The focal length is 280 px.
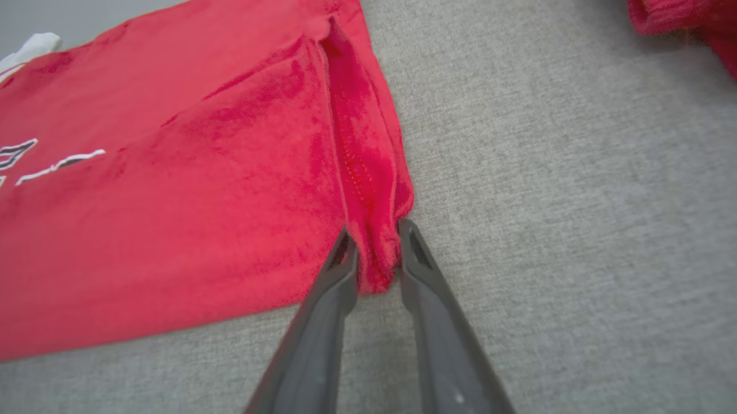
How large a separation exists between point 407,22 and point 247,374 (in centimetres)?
16.8

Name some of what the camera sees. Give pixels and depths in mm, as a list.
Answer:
- garment (172, 201): 118 mm

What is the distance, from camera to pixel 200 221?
11.2cm

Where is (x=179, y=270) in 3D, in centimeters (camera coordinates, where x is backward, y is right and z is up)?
(-10.5, -7.0, -2.4)

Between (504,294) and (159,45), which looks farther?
(159,45)

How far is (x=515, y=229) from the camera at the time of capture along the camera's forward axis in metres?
0.093

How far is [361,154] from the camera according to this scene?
0.354ft

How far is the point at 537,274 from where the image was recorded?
88 millimetres

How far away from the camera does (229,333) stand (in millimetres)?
99

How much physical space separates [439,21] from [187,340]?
0.175 m

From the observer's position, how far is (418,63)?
129mm

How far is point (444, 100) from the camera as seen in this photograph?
0.385ft

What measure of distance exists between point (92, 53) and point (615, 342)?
33.4cm

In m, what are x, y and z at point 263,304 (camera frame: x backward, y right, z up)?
(-0.097, -0.036, -0.034)

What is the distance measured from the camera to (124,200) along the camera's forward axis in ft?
0.402

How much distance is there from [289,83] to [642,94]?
0.455 ft

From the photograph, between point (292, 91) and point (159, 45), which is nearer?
point (292, 91)
